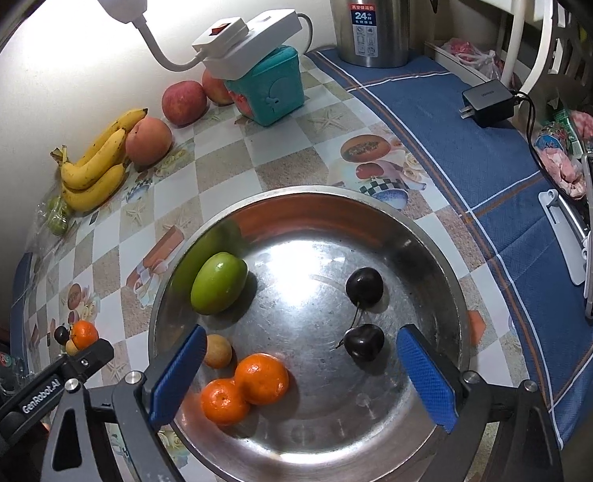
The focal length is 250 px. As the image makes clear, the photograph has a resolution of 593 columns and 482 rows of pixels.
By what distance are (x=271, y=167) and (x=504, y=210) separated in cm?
24.3

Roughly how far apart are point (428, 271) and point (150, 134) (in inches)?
13.96

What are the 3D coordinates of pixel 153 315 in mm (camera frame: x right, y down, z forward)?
(-118, 59, 169)

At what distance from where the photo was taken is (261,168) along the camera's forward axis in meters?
0.247

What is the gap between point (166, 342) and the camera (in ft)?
0.549

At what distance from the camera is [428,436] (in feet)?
0.317

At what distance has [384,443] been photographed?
11.6 centimetres

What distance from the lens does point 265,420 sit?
5.85 inches

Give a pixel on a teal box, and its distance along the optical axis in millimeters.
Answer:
(269, 89), 234 millimeters

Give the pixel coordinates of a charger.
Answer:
[488,101]

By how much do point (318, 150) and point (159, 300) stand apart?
0.680ft

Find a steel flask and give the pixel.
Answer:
(371, 25)

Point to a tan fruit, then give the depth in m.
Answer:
(218, 351), 0.159 m

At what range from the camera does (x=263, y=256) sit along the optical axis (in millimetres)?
204

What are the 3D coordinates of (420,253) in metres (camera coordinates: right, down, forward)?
(0.085, 0.007, 0.152)

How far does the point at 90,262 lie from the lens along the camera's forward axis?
0.260 m

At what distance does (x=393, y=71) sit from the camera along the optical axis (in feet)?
0.971

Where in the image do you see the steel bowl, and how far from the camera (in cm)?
[381,208], 16.5 cm

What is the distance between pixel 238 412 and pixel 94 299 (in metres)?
0.253

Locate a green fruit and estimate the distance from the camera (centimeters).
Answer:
(218, 282), 16.9 centimeters

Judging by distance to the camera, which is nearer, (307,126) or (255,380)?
(255,380)

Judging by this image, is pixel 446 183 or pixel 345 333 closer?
pixel 345 333

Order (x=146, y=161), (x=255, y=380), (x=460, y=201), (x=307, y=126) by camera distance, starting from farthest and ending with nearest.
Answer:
(x=146, y=161)
(x=307, y=126)
(x=460, y=201)
(x=255, y=380)
